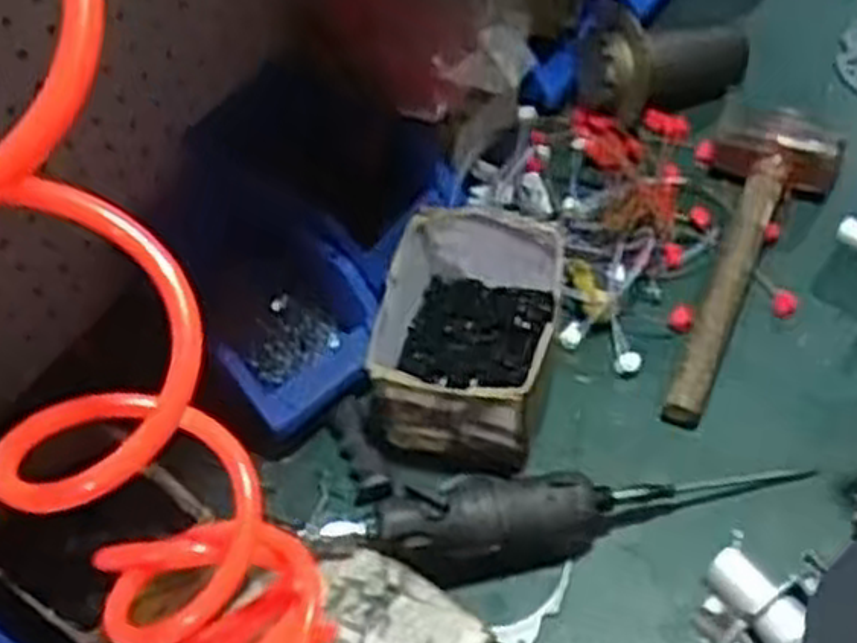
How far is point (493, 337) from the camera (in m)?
0.746
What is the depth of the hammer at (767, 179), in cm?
84.4
